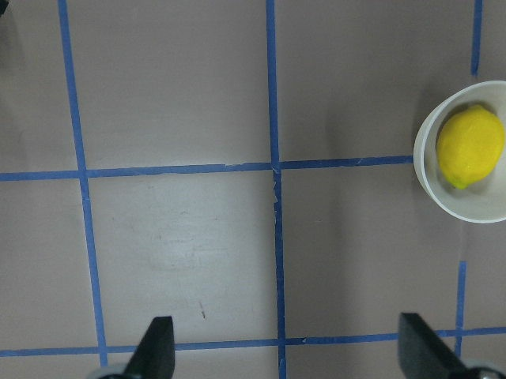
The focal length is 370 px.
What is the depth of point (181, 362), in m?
0.499
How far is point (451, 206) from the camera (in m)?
0.413
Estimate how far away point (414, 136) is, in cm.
45.2
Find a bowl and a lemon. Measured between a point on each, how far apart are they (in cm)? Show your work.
Bowl: pixel (480, 203), depth: about 42.9 cm
Lemon: pixel (470, 145), depth: about 39.6 cm
Offset across the image: about 7.1 cm
Depth offset = 42.9 - 39.6 = 3.3 cm
Straight-line distance = sqrt(offset across the image^2 + depth offset^2) = sqrt(7.1^2 + 3.3^2) = 7.8 cm
